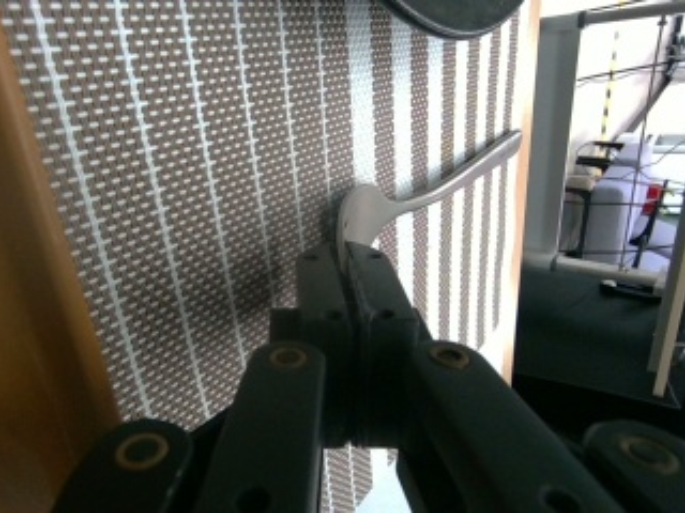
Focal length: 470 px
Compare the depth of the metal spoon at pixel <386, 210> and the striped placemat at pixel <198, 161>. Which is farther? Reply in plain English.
Of the metal spoon at pixel <386, 210> and the striped placemat at pixel <198, 161>, the camera is farther from the metal spoon.
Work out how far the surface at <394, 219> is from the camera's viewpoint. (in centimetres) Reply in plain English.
The surface at <394, 219> has a depth from the camera of 15 cm.
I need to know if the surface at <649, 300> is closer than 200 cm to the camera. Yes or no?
no
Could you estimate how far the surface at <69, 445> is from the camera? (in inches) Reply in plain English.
Seen from the camera, the surface at <69, 445> lies at a depth of 3 in.
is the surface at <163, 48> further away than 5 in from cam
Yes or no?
no
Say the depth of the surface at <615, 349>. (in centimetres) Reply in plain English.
Looking through the camera, the surface at <615, 349> is about 220 cm away.
